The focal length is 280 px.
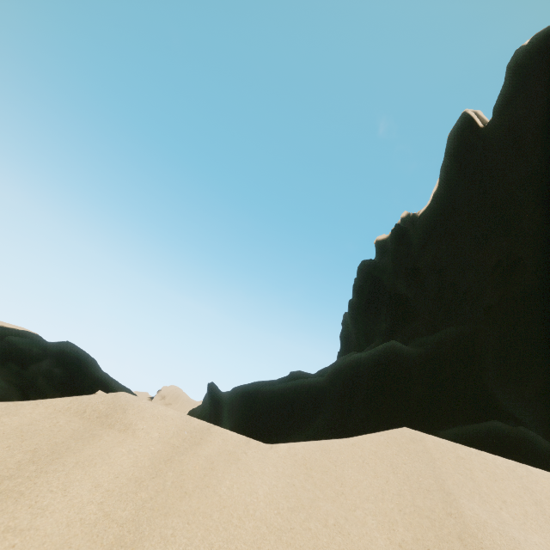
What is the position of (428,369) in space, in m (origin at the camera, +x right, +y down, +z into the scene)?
(7.54, 4.63, 13.52)

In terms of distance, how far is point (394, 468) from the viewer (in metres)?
1.65

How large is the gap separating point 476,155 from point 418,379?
13.5 m

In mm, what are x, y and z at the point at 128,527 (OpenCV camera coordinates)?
(-476, 820, 894)

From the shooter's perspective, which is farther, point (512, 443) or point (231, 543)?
point (512, 443)

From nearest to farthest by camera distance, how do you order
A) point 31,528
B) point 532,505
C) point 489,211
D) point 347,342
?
point 31,528 → point 532,505 → point 489,211 → point 347,342

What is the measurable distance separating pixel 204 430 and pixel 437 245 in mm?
21595

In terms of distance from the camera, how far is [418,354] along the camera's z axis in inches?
556

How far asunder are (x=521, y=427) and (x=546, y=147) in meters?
11.6

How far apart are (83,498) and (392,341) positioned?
15.7 m

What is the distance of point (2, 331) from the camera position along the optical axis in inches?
423

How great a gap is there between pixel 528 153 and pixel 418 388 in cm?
1199

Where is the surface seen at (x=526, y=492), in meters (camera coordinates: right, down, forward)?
(1.50, 1.30, 1.64)

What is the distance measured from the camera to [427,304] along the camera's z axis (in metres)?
19.7

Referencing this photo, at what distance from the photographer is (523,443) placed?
9672mm

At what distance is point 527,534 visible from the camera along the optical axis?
4.49 ft

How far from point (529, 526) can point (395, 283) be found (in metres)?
24.3

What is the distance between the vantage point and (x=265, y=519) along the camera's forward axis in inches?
43.8

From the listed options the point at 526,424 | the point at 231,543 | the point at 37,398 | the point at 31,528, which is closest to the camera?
the point at 31,528

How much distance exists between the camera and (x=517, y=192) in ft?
42.9

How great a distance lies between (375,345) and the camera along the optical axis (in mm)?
19656

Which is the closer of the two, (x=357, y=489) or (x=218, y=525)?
(x=218, y=525)

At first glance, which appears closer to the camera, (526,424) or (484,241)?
(526,424)
